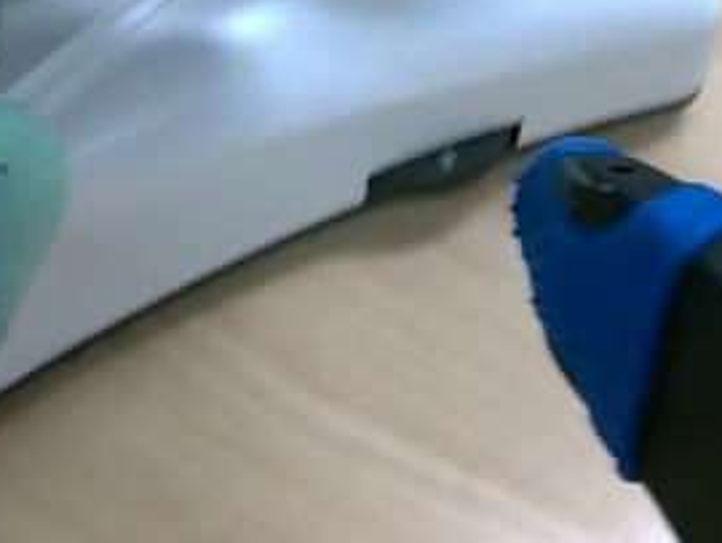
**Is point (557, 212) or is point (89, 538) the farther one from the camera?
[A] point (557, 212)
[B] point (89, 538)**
[B]

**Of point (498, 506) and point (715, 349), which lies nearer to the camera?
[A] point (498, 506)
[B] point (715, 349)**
[B]

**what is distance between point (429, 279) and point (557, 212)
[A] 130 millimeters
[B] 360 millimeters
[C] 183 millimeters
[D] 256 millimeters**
[A]

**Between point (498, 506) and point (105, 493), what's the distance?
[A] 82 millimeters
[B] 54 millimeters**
[A]

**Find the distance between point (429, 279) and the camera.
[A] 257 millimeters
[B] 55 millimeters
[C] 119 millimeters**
[A]

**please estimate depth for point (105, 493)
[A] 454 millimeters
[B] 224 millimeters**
[B]

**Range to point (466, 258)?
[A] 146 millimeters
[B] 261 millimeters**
[B]

